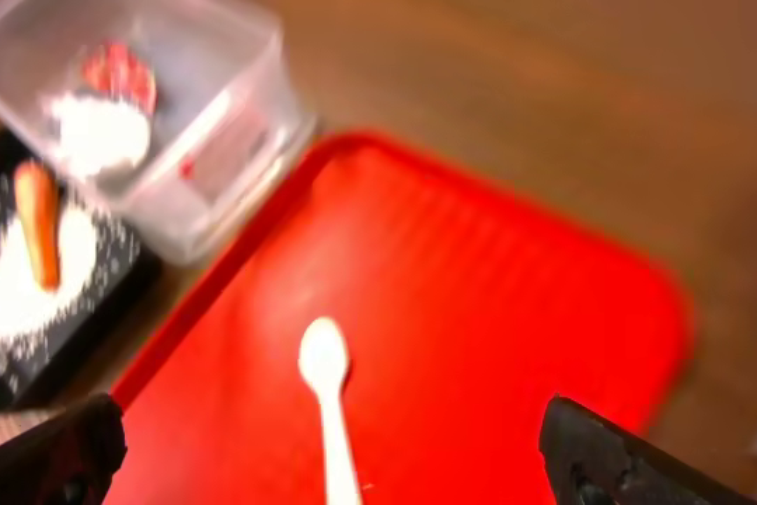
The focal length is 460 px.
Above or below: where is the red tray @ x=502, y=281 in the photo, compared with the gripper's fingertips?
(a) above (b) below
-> a
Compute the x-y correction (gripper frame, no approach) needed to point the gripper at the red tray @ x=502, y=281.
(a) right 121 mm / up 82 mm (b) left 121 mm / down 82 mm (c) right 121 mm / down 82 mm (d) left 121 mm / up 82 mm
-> c
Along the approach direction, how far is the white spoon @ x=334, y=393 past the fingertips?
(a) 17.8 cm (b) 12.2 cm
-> a
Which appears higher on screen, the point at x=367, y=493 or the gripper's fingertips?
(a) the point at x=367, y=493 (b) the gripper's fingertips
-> b
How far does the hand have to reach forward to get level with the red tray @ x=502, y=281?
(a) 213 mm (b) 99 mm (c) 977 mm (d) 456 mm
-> a
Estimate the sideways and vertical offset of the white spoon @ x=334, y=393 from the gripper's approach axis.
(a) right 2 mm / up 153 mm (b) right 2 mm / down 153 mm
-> b
